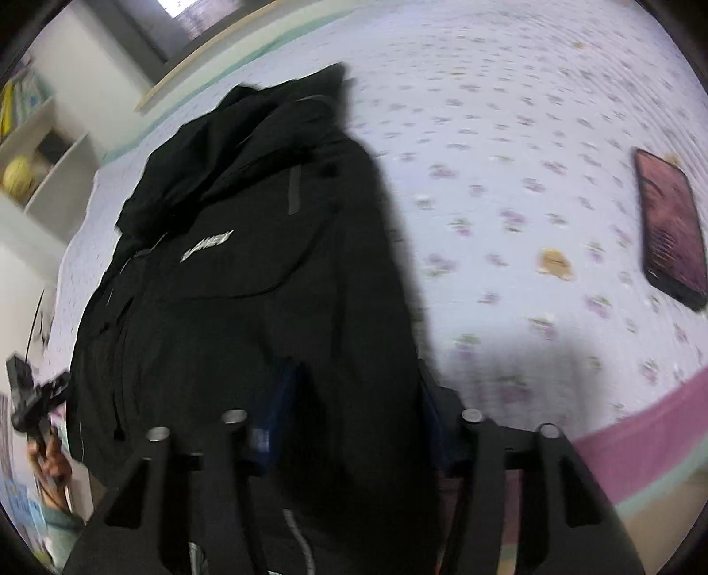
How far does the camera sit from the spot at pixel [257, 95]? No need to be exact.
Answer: about 11 in
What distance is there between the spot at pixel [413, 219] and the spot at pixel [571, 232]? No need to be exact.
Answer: about 5 in
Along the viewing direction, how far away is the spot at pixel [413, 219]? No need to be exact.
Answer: about 8 in
